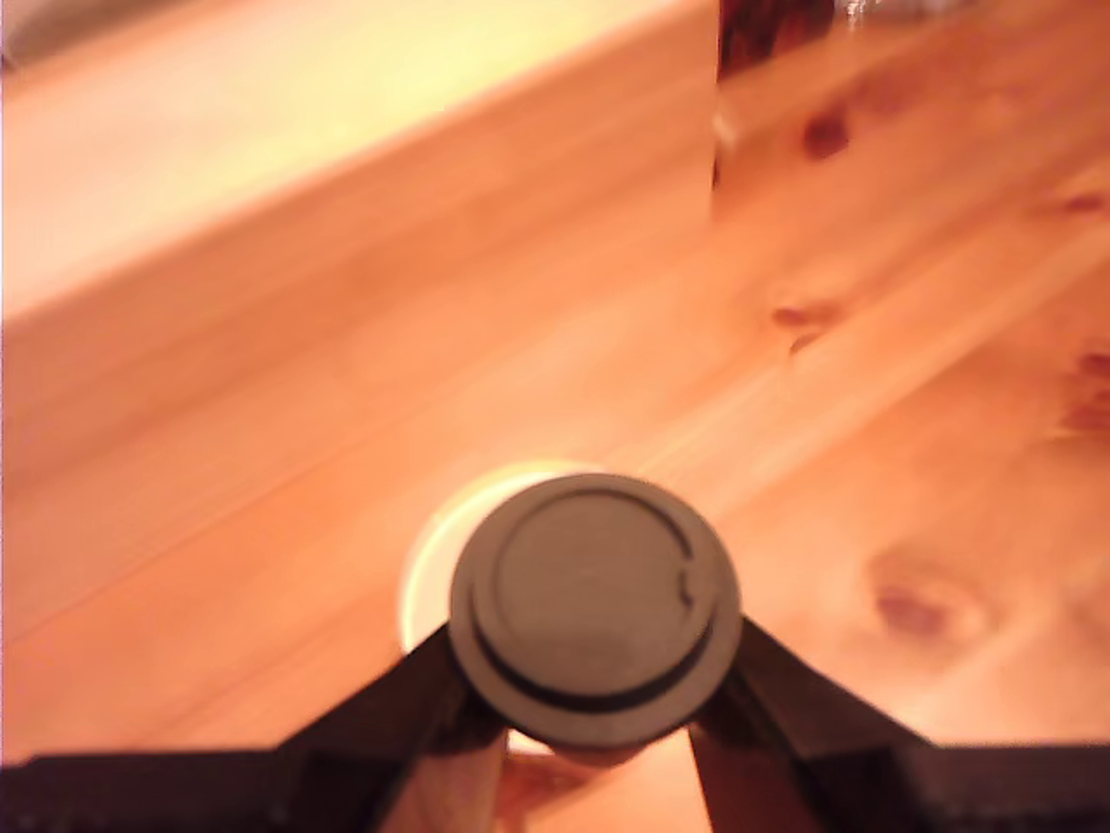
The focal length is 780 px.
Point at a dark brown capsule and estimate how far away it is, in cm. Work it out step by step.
Pixel: (594, 599)
Edges: (492, 508), (694, 711)
Span in the image = sqrt((694 - 492)**2 + (711 - 508)**2) = 286 px
Actual span ~ 3.3 cm
Distance from the camera = focal length * actual span / span in the image = 780 * 3.3 / 286 = 9.0 cm
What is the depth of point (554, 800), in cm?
26.3
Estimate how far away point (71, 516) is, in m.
0.306
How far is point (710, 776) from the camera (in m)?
0.102
